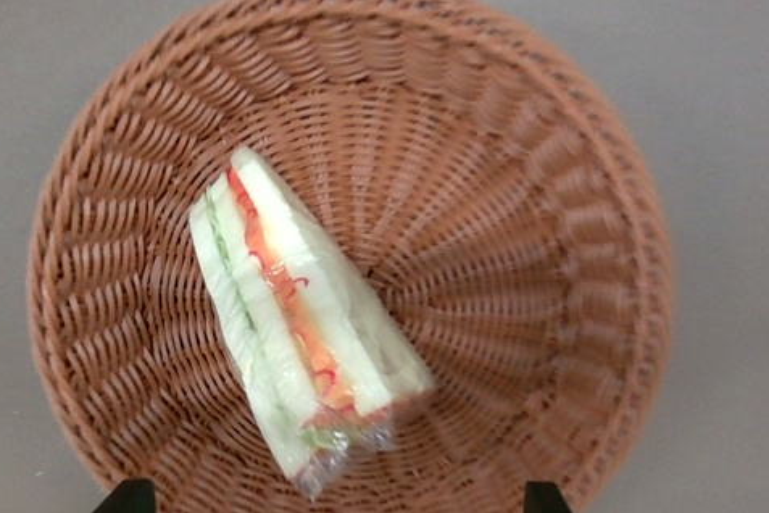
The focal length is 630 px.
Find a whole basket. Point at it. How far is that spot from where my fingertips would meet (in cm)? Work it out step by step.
Where the fingertips would meet: pixel (344, 491), depth ≈ 16.3 cm
Whole basket: pixel (478, 178), depth ≈ 31.4 cm
Ahead = object depth - fingertip depth = 31.4 - 16.3 = 15.1 cm
Right of the fingertips ≈ 5.6 cm
Down from the fingertips ≈ -10.9 cm
Distance = √(ahead² + right² + down²) = √(15.1² + 5.6² + (-10.9)²) = 19.4 cm
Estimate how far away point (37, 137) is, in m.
0.321
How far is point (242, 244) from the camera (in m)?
0.264
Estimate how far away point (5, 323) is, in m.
0.340
